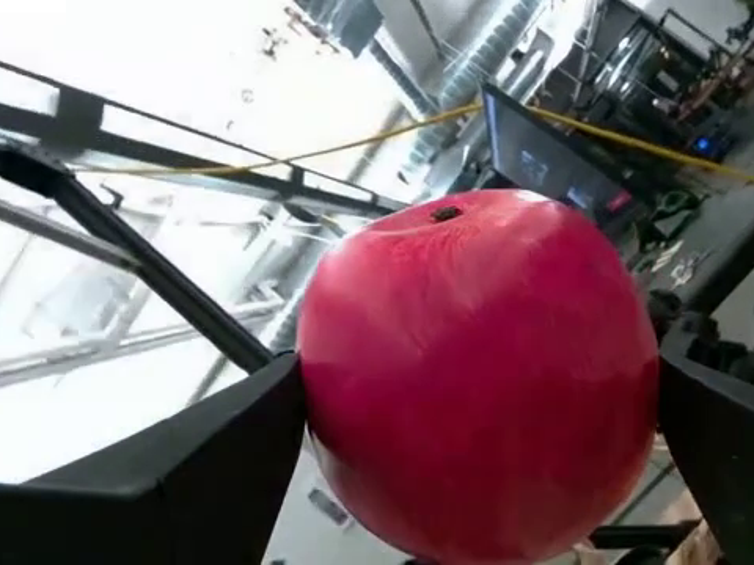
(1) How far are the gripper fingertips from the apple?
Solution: 2.7 cm
